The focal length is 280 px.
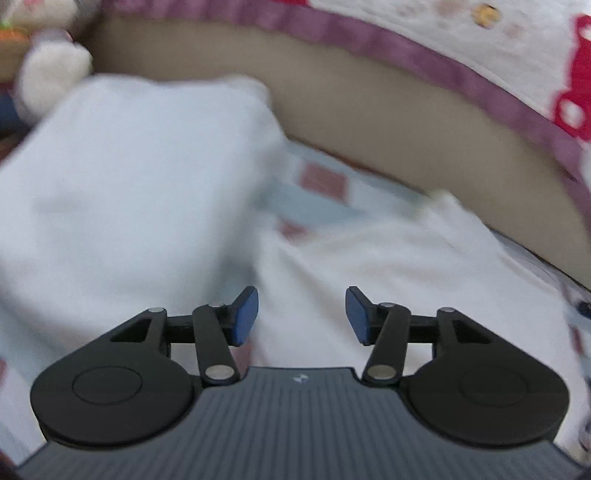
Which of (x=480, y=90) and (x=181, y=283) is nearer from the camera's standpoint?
(x=181, y=283)

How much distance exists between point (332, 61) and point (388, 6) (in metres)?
0.114

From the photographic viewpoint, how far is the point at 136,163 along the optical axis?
0.182 m

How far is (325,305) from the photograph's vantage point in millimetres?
219

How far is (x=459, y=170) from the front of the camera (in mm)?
373

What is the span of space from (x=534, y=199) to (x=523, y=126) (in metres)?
0.147

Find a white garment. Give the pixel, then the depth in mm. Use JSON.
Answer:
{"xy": [388, 266], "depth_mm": 245}

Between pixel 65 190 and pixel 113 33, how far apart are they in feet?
1.388

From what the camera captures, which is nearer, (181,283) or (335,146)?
(181,283)

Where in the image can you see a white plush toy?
(51,77)

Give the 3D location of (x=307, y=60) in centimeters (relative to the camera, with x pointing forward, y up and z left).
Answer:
(32.6, 24.2, -1.3)

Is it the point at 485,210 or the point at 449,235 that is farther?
the point at 485,210

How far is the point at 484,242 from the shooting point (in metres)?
0.359

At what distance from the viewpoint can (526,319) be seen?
289 mm

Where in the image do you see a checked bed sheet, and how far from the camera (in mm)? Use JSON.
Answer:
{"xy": [325, 181], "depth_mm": 358}

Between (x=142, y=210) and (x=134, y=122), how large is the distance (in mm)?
106

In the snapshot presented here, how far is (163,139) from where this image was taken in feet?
0.675

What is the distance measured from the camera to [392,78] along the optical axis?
314 millimetres

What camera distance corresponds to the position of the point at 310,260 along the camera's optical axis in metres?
0.242

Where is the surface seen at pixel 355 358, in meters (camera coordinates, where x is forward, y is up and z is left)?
(0.200, -0.097, -0.045)
